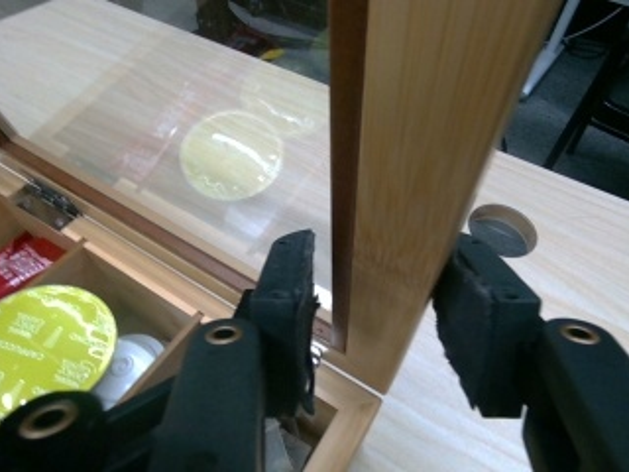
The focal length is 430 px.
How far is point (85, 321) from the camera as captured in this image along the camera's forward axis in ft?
0.58

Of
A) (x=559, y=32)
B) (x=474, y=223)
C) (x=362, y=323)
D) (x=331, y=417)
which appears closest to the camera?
(x=362, y=323)

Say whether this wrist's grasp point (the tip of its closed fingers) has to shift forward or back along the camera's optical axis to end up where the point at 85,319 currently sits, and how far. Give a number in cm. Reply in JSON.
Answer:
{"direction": "forward", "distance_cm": 6.7}

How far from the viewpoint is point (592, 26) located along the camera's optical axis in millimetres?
1571

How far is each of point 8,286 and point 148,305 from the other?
71 millimetres

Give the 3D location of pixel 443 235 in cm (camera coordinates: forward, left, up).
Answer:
(7.2, -2.2, 0.0)

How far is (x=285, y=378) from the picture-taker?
0.07 meters

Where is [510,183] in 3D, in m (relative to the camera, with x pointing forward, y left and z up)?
(0.334, -0.157, 0.042)

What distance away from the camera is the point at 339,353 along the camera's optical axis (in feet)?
0.49

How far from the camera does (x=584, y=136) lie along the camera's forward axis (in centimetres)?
136.9

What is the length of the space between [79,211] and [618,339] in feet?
1.02

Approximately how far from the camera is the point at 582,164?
1.29 m

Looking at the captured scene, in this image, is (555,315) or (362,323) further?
(555,315)

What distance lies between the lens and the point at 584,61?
5.458ft

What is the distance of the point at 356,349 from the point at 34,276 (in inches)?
6.71

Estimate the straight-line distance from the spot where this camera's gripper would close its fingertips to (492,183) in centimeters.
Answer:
26.0

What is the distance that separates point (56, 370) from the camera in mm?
165

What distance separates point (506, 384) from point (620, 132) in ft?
3.22

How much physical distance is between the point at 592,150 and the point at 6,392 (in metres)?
1.58

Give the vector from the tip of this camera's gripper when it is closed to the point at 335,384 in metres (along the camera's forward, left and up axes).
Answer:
(0.049, 0.007, -0.049)

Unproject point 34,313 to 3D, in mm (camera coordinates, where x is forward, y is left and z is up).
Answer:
(176, 112, -31)

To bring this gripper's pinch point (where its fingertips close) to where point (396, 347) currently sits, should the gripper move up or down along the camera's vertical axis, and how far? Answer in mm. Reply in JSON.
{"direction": "down", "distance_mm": 23}

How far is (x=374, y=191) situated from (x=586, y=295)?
26.6 centimetres

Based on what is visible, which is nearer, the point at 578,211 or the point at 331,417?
the point at 331,417

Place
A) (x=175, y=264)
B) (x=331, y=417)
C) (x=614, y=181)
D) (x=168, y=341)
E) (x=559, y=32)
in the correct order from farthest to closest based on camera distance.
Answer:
1. (x=559, y=32)
2. (x=614, y=181)
3. (x=168, y=341)
4. (x=175, y=264)
5. (x=331, y=417)

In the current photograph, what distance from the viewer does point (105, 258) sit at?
0.19 meters

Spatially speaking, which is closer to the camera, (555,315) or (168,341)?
(168,341)
